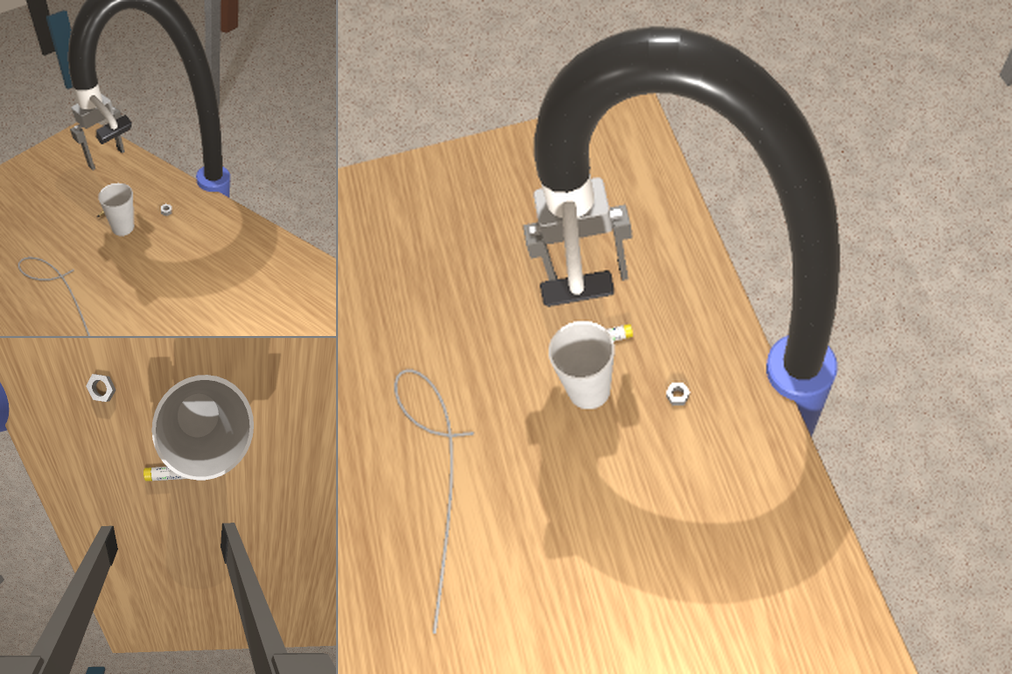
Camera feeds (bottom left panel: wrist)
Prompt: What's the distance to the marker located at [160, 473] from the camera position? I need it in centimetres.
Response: 29.2

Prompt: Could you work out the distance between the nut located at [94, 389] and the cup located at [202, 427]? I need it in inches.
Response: 5.2

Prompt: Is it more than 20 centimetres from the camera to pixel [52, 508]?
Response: yes

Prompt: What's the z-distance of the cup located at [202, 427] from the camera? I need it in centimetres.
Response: 27.3

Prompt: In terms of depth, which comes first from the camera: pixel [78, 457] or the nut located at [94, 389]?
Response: nut located at [94, 389]

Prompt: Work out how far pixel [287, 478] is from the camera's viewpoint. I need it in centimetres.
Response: 29.7

